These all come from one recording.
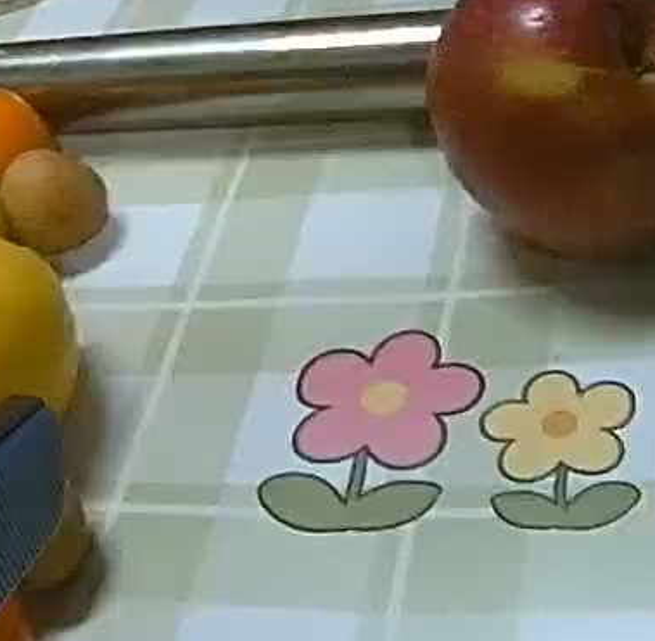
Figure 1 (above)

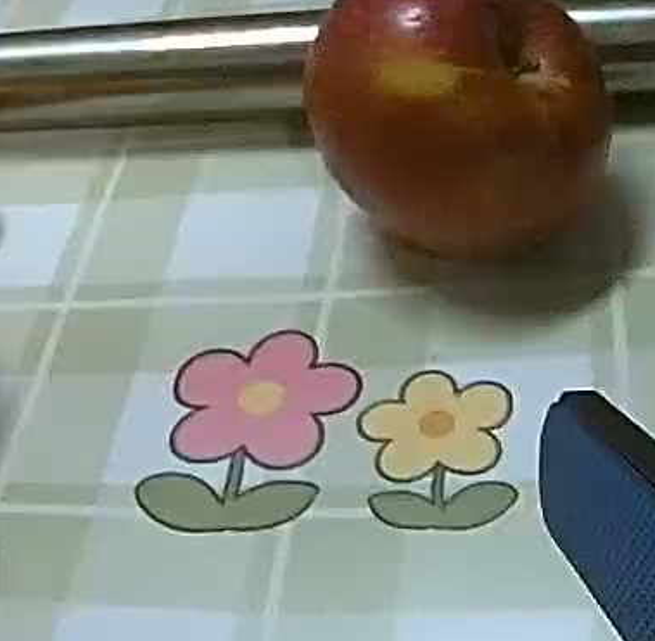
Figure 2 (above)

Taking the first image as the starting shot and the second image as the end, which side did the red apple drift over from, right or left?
right
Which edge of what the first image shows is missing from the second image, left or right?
left
